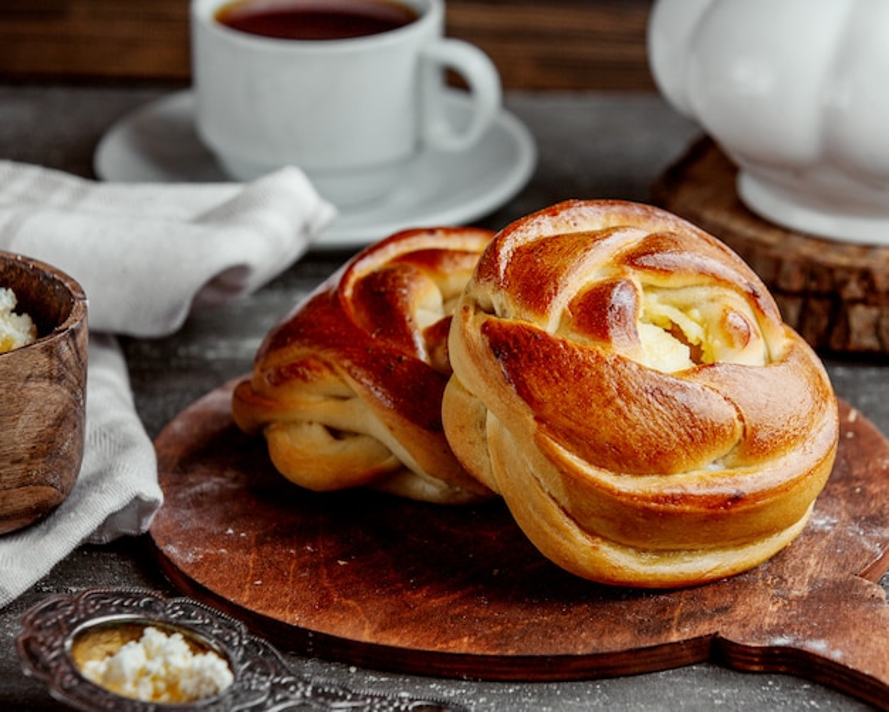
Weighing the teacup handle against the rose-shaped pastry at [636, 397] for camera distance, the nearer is the rose-shaped pastry.
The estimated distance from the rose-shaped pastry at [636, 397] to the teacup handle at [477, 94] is 26.2 centimetres.
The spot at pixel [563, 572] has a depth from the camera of 52.6 centimetres.
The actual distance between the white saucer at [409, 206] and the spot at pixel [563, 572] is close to 23.5 centimetres.
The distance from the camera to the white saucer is 73.4 centimetres.
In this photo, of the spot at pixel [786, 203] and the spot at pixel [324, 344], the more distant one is the spot at pixel [786, 203].
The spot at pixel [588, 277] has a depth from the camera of 51.7 centimetres.
